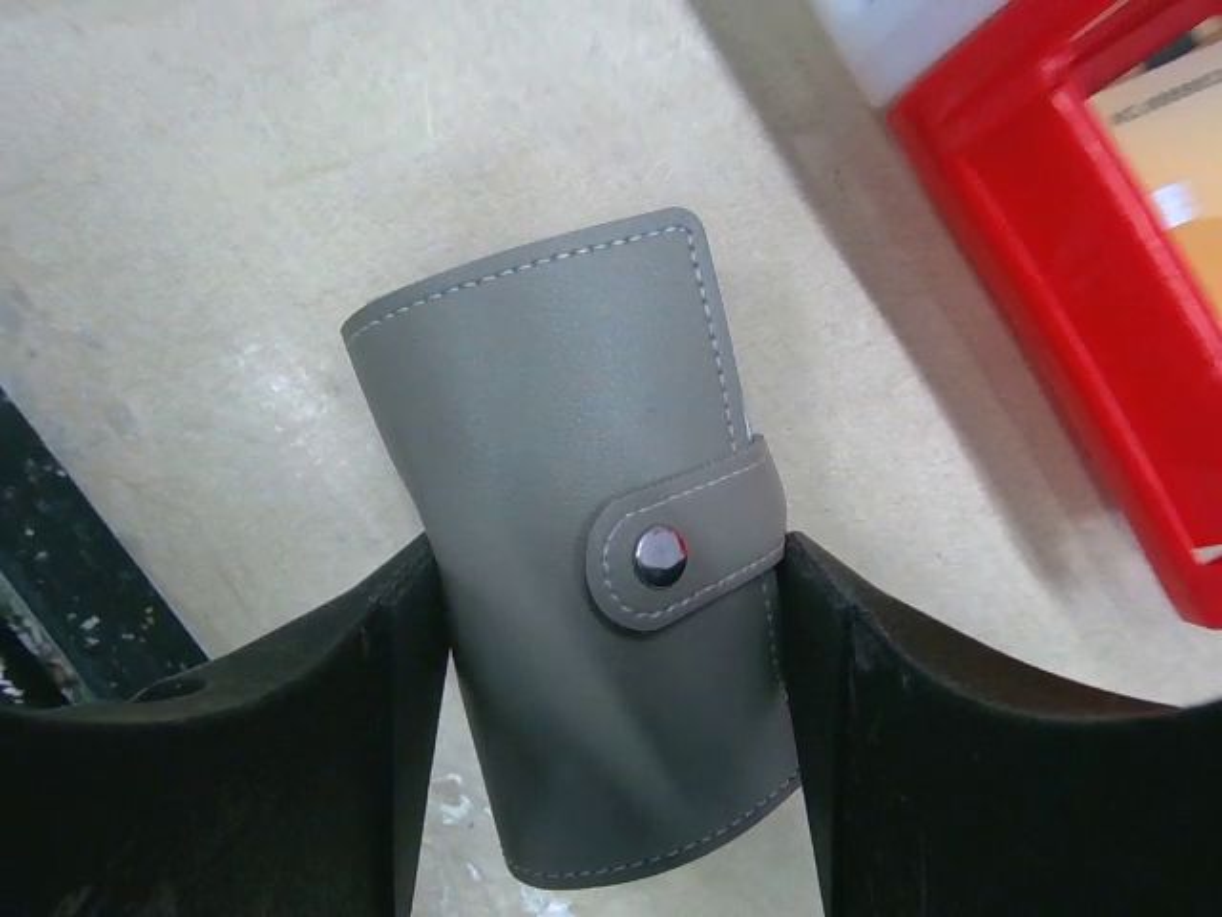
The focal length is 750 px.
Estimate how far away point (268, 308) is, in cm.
17.2
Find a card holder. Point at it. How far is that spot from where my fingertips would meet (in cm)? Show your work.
Where the fingertips would meet: at (617, 548), depth ≈ 15.0 cm
Card holder: at (545, 409), depth ≈ 11.6 cm
Ahead = object depth - fingertip depth = 11.6 - 15.0 = -3.4 cm
Right of the fingertips ≈ -1.1 cm
Down from the fingertips ≈ -2.5 cm
Total distance = √(ahead² + right² + down²) = √((-3.4)² + (-1.1)² + (-2.5)²) = 4.4 cm
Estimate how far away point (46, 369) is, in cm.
17.3
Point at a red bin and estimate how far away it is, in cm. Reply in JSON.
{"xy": [1070, 251], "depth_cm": 13.3}
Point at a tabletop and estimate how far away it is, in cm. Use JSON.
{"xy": [210, 172], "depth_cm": 17.0}
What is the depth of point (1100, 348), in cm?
13.7
